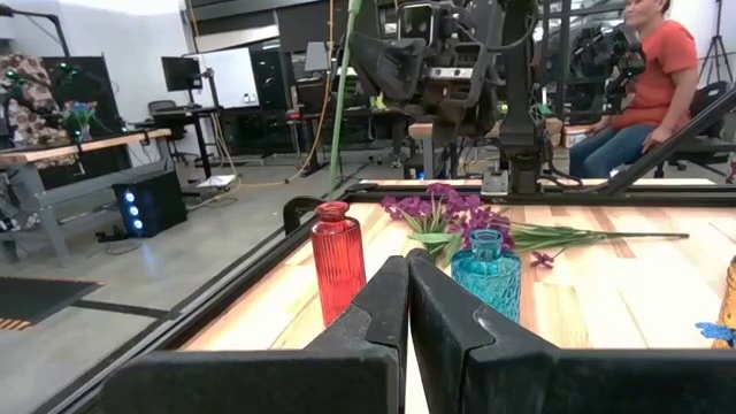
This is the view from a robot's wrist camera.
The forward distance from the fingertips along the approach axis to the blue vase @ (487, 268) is 19.5 cm.
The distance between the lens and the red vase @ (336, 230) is 37.0 cm.
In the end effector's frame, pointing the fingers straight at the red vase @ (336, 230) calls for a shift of 4.6 cm left and 8.9 cm down.
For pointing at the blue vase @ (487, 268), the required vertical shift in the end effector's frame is down.
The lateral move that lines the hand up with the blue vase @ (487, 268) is 9.1 cm right.
